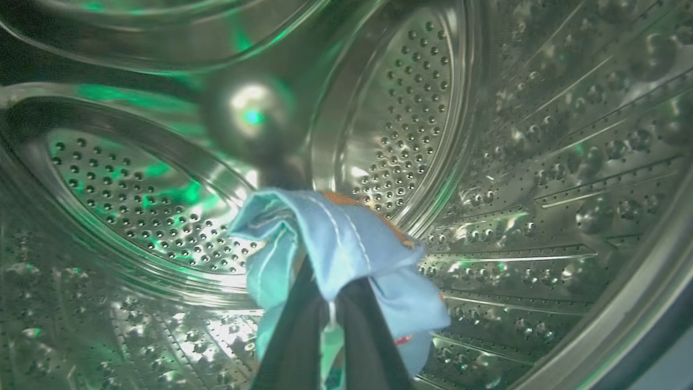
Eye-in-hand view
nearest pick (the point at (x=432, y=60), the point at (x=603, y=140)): The point at (x=603, y=140)
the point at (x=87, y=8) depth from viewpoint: 8.8 inches
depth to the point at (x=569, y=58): 9.8 inches
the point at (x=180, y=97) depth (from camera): 10.8 inches
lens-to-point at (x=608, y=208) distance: 8.7 inches
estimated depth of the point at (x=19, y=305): 8.6 inches
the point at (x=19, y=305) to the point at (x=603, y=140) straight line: 20.0 inches
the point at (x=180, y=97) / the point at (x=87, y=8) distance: 3.7 inches
